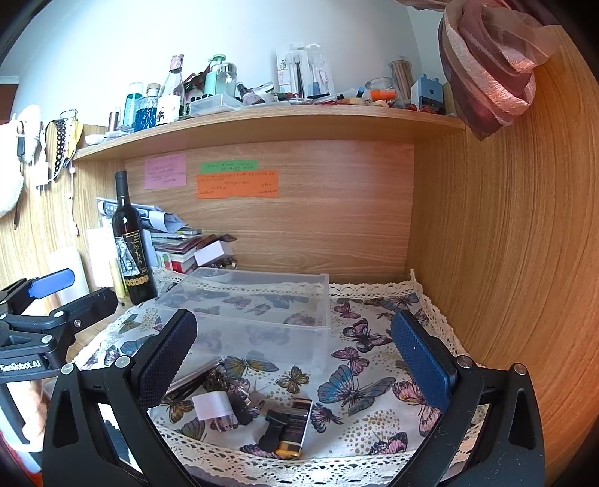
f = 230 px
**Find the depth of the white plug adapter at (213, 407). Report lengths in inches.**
Around 7.2 inches

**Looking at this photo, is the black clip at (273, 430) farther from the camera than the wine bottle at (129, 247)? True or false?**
False

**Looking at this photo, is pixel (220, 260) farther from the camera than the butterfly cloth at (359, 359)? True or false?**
True

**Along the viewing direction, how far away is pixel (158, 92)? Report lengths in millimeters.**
Around 322 millimeters

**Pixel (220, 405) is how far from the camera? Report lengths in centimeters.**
Around 18.6 centimeters

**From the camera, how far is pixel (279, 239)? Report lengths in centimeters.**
Around 54.8 centimeters

